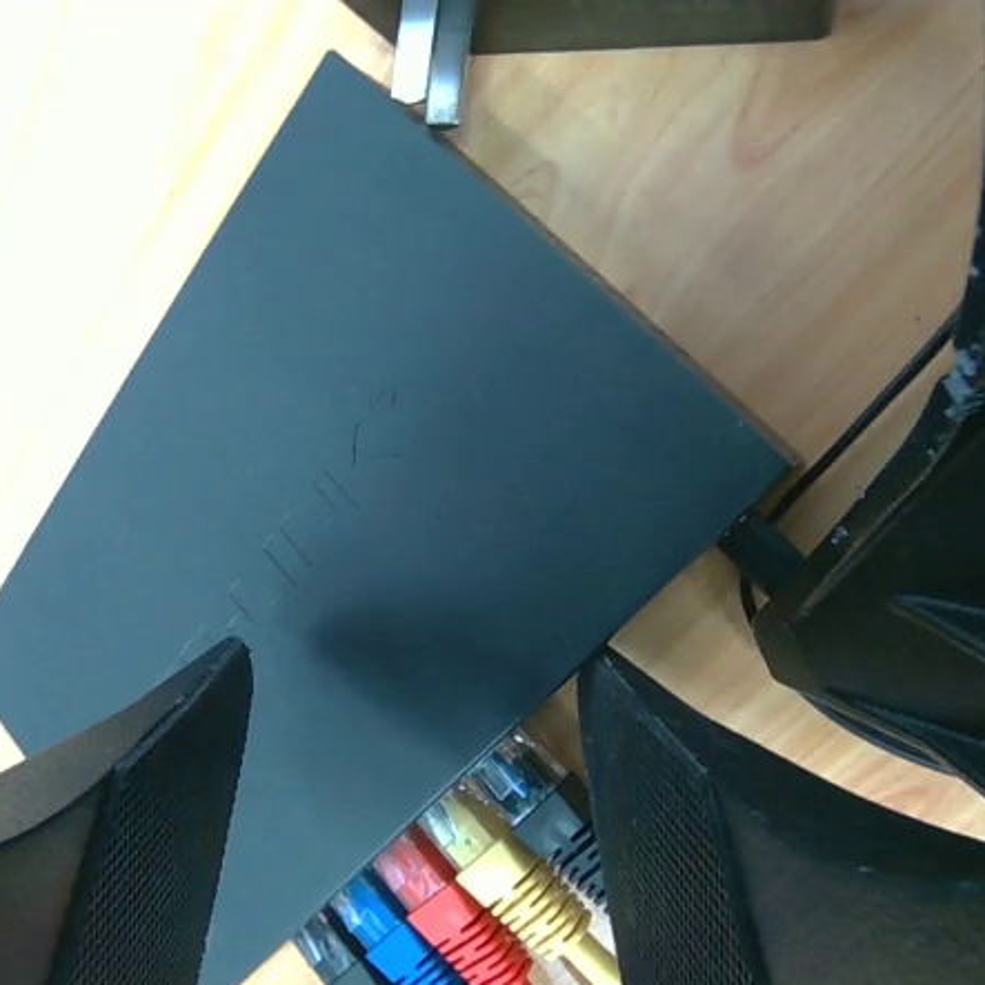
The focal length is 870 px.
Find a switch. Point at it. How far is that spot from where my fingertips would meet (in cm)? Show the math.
Where the fingertips would meet: at (412, 659), depth ≈ 14.9 cm
Switch: at (385, 445), depth ≈ 14.4 cm
Forward = object depth - fingertip depth = 14.4 - 14.9 = -0.5 cm
Right of the fingertips ≈ -0.4 cm
Down from the fingertips ≈ -3.6 cm
Straight-line distance = √(forward² + right² + down²) = √((-0.5)² + (-0.4)² + (-3.6)²) = 3.7 cm
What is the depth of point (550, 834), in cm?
14.9
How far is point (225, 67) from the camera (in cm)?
17.8
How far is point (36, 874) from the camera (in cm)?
6.4
